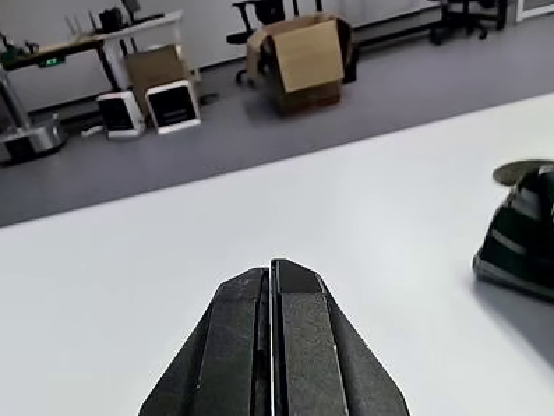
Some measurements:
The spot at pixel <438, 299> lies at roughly 9.3 in from the camera.
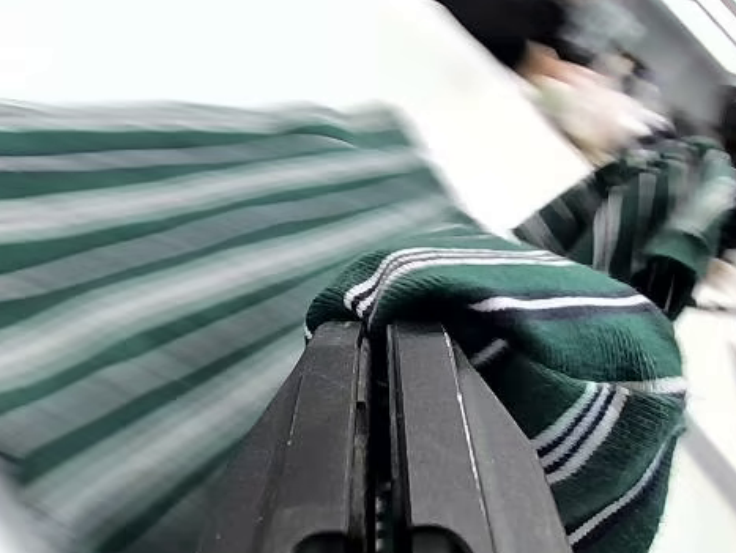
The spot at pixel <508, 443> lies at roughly 2.5 in from the camera.
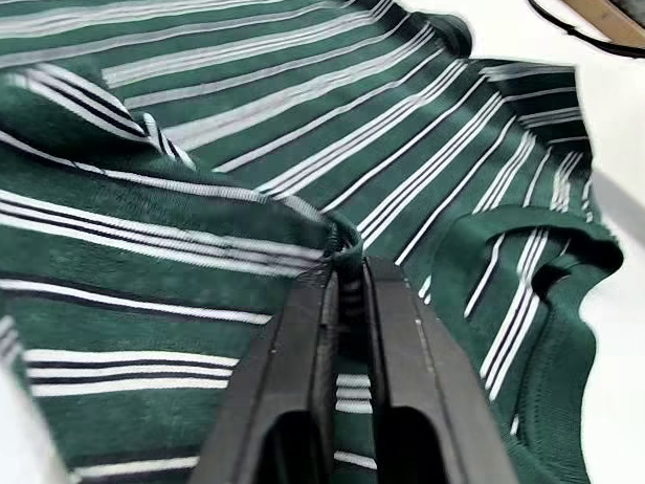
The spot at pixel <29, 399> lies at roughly 3.3 in from the camera.
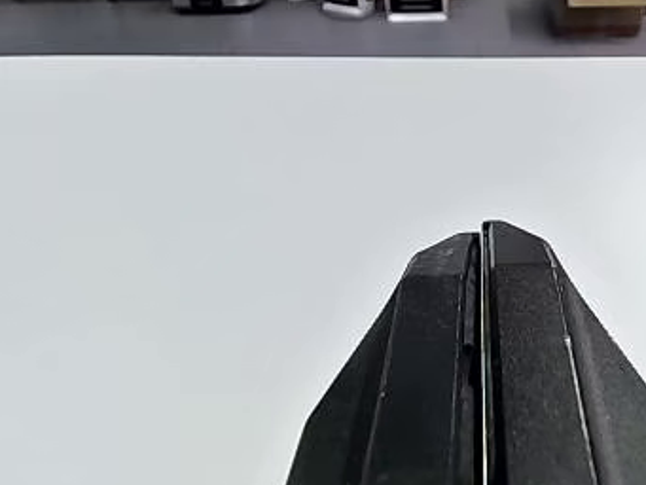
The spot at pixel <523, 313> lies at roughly 2.6 in from the camera.
